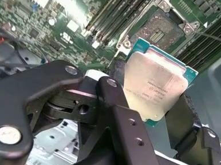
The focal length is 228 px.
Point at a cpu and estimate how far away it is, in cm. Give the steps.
Pixel: (155, 82)
Edges: (124, 67), (177, 100)
Apparent size = sqrt((177 - 124)**2 + (100 - 67)**2) = 62 px
True size ~ 4.2 cm
Distance from the camera = focal length * true size / apparent size = 228 * 4.2 / 62 = 15.4 cm
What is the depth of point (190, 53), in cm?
32.6
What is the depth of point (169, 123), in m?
0.152
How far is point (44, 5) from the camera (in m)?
0.292
